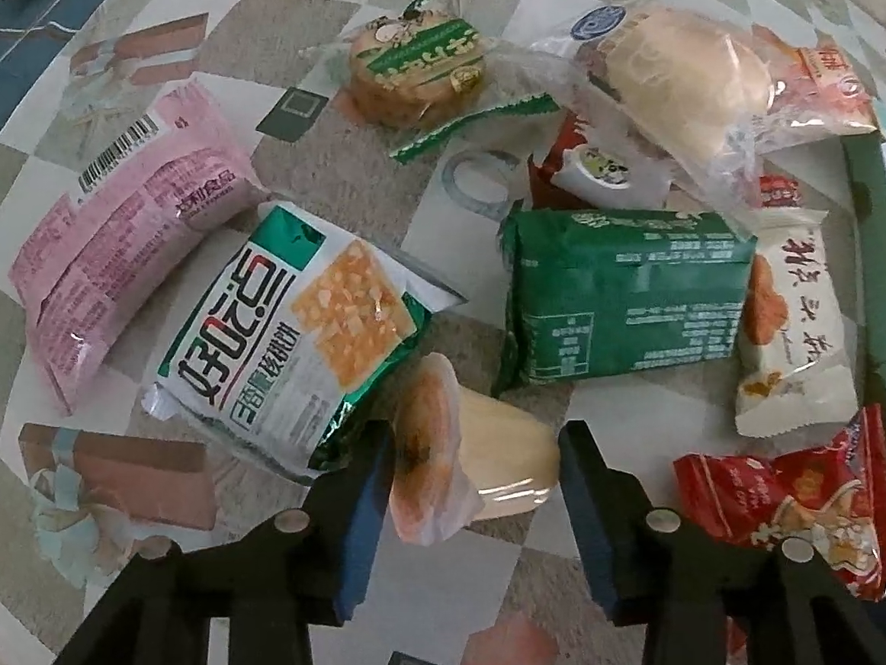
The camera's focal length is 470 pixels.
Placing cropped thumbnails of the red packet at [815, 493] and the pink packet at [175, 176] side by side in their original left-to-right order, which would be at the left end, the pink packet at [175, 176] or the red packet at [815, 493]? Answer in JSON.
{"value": "the pink packet"}
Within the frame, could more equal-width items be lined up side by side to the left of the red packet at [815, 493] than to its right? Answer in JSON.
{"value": "yes"}
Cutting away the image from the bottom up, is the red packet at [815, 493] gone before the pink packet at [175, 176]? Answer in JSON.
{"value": "yes"}
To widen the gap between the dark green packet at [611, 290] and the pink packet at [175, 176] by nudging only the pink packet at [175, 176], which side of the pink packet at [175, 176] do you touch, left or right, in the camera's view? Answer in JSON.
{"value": "right"}
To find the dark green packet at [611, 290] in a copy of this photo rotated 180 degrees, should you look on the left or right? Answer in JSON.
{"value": "left"}
